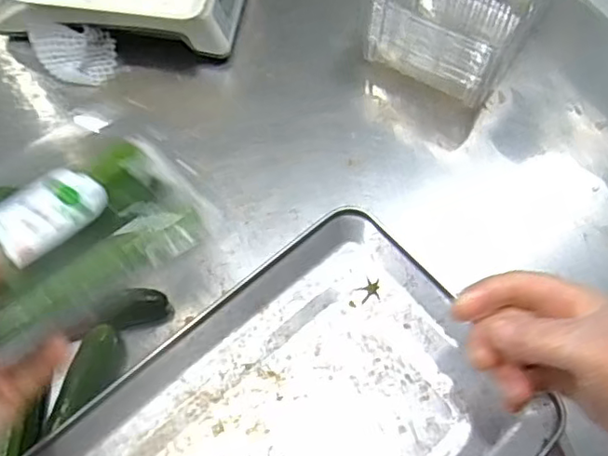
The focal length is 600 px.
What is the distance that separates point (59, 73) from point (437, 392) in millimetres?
544

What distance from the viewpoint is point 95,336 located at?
0.553 m

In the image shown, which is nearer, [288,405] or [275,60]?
[288,405]

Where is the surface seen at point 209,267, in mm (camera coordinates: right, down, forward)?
(-91, 39, 593)

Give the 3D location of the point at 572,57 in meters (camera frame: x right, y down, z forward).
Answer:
(0.393, -0.249, 0.849)

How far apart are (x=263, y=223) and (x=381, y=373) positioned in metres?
0.232

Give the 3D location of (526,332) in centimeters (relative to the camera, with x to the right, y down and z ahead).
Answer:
(11.8, 5.5, 30.7)

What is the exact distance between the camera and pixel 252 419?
0.435 meters

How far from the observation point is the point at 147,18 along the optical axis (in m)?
0.646

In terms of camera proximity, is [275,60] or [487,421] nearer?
[487,421]

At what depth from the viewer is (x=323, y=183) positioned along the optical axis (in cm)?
64.1

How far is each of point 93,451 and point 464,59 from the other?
1.613ft

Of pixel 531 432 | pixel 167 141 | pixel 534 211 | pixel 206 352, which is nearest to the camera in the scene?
pixel 531 432

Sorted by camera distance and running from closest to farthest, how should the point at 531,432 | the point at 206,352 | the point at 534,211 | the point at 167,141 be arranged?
the point at 531,432 → the point at 206,352 → the point at 534,211 → the point at 167,141

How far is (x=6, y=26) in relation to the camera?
69.9 centimetres

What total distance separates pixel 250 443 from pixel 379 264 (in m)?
0.165

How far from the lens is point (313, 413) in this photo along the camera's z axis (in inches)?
17.19

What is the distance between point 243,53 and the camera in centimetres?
72.3

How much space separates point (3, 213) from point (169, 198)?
0.102m

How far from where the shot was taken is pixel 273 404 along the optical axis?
43.9 centimetres

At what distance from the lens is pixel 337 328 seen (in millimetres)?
463

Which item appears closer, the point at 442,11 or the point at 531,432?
the point at 531,432

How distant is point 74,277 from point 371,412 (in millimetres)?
227
